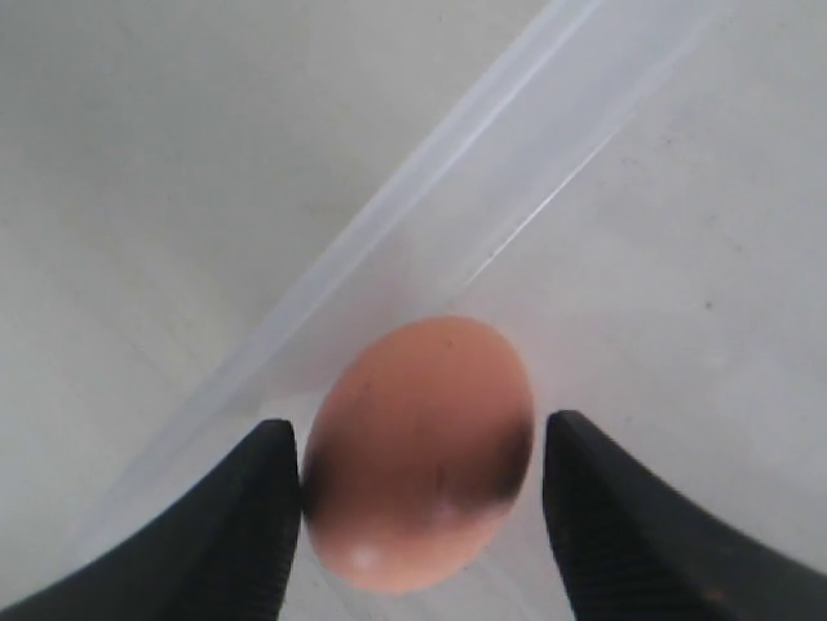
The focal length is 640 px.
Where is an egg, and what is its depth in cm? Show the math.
Pixel: (420, 453)
Edges: (328, 394), (506, 513)
Apparent size = sqrt((506 - 328)^2 + (513 - 394)^2) = 214 px
Actual size: about 4.1 cm
Depth = focal length * actual size / apparent size = 640 * 4.1 / 214 = 12.3 cm
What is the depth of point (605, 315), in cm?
15.0
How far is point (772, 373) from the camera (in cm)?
13.8
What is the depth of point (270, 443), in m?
0.104
